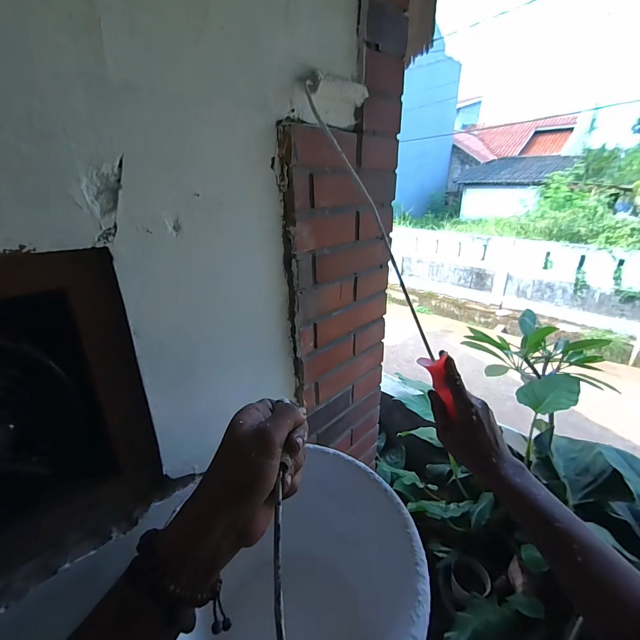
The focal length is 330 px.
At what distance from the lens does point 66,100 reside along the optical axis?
30.3 centimetres

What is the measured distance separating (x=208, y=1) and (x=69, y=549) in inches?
26.29

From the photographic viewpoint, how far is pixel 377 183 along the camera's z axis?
63.3 centimetres

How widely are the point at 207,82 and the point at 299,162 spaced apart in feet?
0.488

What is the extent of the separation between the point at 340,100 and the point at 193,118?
248 millimetres

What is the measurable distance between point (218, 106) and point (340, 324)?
0.407 m

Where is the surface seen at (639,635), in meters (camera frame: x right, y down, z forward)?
(0.294, 0.290, 0.307)

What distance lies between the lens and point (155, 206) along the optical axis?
0.377 m

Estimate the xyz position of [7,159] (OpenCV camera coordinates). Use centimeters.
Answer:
(-26.6, -13.7, 28.3)

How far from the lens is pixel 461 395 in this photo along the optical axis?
0.470 m

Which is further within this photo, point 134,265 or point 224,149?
point 224,149

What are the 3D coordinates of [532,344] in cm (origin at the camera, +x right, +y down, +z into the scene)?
(83.7, 9.5, 131.0)

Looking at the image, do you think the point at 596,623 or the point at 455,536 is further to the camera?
the point at 455,536

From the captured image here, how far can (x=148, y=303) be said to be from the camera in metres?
0.399

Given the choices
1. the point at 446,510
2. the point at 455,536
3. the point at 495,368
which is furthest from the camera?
the point at 495,368

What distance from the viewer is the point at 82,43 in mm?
301

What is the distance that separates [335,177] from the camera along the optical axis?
552 mm

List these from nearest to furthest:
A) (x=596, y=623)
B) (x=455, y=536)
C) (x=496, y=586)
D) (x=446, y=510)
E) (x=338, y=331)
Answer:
(x=596, y=623) → (x=338, y=331) → (x=446, y=510) → (x=496, y=586) → (x=455, y=536)

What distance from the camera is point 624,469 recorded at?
39.99 inches

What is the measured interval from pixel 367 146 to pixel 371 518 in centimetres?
59.0

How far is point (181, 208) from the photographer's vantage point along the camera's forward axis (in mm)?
400

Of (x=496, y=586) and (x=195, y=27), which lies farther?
(x=496, y=586)

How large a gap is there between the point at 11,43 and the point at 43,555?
52.9cm
